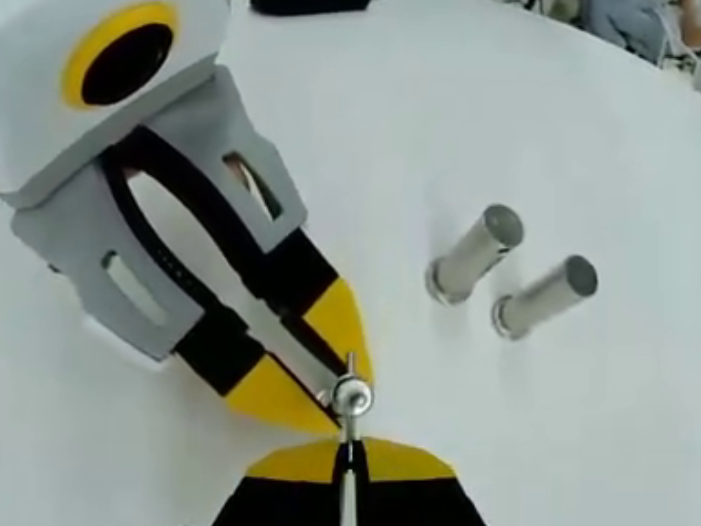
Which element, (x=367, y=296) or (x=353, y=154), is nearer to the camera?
(x=367, y=296)

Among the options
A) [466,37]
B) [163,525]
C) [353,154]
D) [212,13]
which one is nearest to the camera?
[212,13]

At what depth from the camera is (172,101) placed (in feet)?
0.334

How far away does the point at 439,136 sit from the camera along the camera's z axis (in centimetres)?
24.8

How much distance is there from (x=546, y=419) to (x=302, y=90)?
260mm

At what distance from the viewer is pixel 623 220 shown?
24.6cm

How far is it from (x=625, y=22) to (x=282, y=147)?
7.044 ft

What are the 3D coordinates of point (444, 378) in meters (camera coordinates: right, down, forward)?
(0.047, 0.058, 0.183)

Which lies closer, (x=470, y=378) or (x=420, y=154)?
(x=470, y=378)

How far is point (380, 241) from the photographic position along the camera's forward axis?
209 mm

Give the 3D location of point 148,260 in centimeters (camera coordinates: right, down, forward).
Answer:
(-5.9, -0.1, 10.1)

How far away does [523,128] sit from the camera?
266 mm

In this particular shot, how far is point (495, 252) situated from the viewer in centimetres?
15.1

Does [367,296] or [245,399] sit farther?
[367,296]

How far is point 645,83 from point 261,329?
21.72 inches

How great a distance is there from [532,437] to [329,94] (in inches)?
9.89

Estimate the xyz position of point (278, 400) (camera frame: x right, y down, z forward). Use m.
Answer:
(-0.023, 0.045, 0.118)

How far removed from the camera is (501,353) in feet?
0.629

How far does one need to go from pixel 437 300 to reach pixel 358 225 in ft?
0.193

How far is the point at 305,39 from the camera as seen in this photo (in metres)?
0.278

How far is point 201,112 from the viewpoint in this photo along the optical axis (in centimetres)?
11.0

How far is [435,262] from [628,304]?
0.150 meters

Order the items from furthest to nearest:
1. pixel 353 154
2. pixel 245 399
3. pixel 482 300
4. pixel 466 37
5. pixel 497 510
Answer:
pixel 466 37 > pixel 353 154 > pixel 482 300 > pixel 497 510 > pixel 245 399
